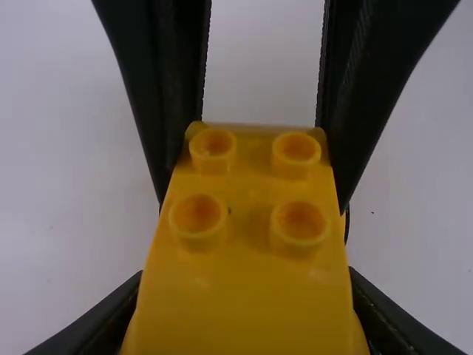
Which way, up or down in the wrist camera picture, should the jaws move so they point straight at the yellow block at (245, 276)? Up
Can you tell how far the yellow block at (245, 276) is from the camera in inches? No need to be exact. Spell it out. Two inches
